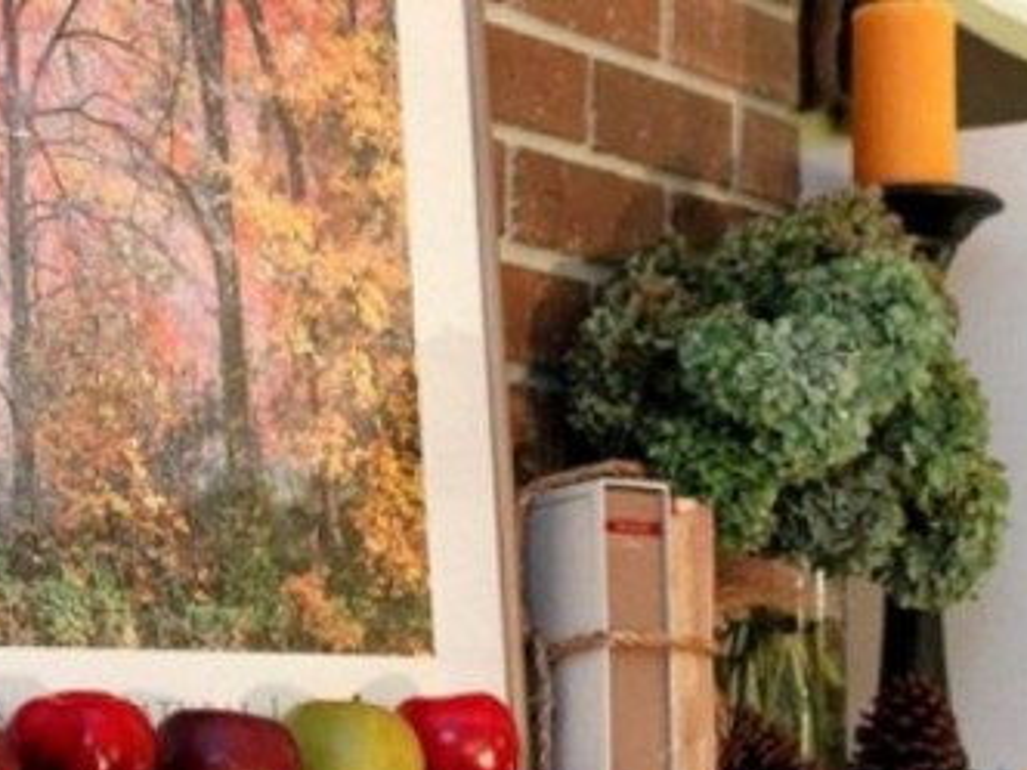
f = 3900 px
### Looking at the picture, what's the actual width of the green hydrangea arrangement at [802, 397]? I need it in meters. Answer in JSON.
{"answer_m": 0.25}

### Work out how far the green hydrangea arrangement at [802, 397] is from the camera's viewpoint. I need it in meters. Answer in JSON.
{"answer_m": 2.04}

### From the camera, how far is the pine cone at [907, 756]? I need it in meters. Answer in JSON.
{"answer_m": 2.19}

